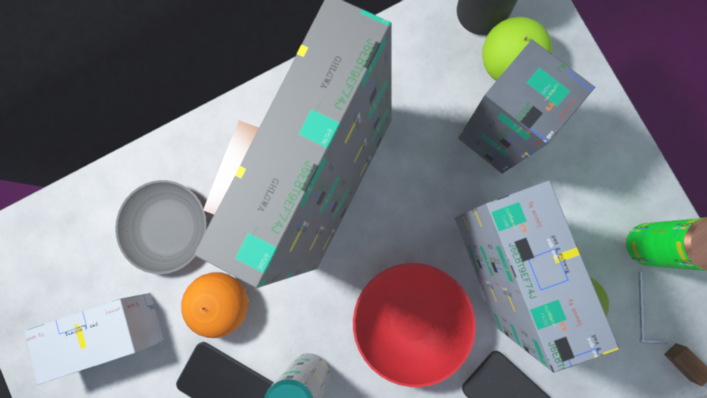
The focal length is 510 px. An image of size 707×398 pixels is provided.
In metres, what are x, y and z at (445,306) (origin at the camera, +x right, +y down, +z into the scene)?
(0.114, 0.133, 0.629)

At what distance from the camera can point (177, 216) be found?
26.48 inches

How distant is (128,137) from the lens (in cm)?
97.3

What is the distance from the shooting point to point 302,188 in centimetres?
36.6

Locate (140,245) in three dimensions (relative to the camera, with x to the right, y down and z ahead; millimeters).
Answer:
(-281, 62, 668)

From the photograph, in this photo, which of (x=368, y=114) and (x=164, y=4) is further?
(x=164, y=4)

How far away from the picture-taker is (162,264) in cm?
65.9

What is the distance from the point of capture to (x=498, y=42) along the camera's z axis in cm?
59.7

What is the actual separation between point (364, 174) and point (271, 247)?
31.0 cm

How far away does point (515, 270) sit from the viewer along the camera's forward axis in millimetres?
420

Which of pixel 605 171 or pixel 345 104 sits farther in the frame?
pixel 605 171

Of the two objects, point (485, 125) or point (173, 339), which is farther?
point (173, 339)

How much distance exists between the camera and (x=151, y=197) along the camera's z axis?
0.671 metres

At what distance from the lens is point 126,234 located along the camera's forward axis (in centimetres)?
66.4

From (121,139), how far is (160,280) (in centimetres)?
41.4

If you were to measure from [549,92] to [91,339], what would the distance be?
1.851 feet

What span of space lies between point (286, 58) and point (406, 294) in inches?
21.78
